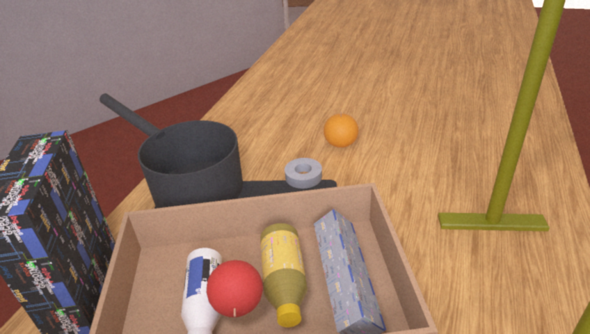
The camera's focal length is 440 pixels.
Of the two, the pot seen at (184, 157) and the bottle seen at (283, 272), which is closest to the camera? The bottle.
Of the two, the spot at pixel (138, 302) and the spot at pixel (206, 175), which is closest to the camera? The spot at pixel (138, 302).
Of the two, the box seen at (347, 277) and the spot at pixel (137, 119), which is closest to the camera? The box seen at (347, 277).
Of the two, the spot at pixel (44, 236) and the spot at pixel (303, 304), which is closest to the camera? The spot at pixel (44, 236).
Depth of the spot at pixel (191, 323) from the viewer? About 0.536 m.
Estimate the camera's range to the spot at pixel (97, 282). About 0.601 m.
